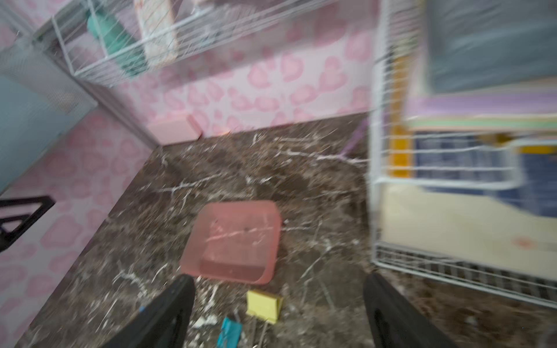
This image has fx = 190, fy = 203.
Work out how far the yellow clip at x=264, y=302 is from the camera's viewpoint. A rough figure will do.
Roughly 29 cm.
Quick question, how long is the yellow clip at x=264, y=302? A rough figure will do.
It's about 5 cm long.
